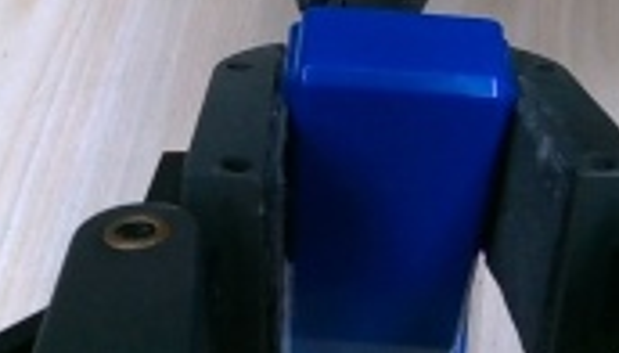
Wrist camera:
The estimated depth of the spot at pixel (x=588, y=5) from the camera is 22.9 centimeters.
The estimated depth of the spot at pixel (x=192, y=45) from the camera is 23.2 centimeters.
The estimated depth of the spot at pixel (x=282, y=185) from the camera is 8.3 centimeters.
